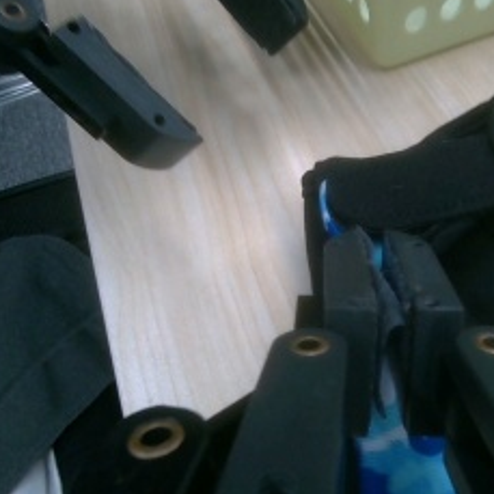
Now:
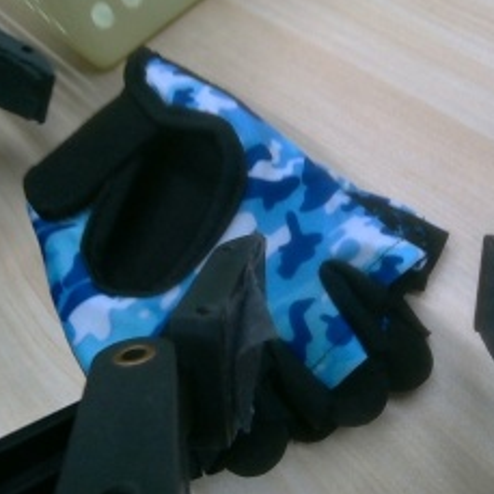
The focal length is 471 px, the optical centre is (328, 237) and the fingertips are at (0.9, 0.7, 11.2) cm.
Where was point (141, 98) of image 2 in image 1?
out of view
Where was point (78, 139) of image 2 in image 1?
[410, 160]
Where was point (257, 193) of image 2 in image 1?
out of view
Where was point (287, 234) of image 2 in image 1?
out of view
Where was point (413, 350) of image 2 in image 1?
out of view
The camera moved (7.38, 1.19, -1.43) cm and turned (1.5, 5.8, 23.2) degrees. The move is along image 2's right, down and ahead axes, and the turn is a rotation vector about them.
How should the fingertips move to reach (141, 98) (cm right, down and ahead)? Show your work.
Match in image 1: out of view, so can't triangulate
Depth ≈ 13.3 cm
Right of the camera = (x - centre x) * depth / focal length = (141 - 328) * 13.3 / 471 = -5.3 cm
Down from the camera = (y - centre y) * depth / focal length = (98 - 237) * 13.3 / 471 = -3.9 cm
From the fingertips = (right, down, depth) - fingertips = (-5.3, -3.9, 13.3) - (0.9, 0.7, 11.2) = (-6.2, -4.6, 2.1) cm
Between the fingers? no
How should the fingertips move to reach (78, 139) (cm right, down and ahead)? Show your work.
Match in image 1: (410, 160)
Lens distortion: small
With the camera's turn undone = (410, 160) rotated by (-1.5, -5.8, -23.2) degrees = (329, 157)
Parallax in x = 329 - 78 = 251 px
Pixels from centre = 329 - 328 = 1 px
Depth = (focal length * move right - pixels from centre * move ahead) / parallax = (471 * 7.38 - 1 * (-1.43)) / 251 = (3475.98 - (-1.43)) / 251 = 3477.41 / 251 = 13.9 cm
Right of the camera = (x - centre x) * depth / focal length = (78 - 328) * 13.9 / 471 = -7.4 cm
Down from the camera = (y - centre y) * depth / focal length = (139 - 237) * 13.9 / 471 = -2.9 cm
From the fingertips = (right, down, depth) - fingertips = (-7.4, -2.9, 13.9) - (0.9, 0.7, 11.2) = (-8.3, -3.6, 2.7) cm
Between the fingers? no
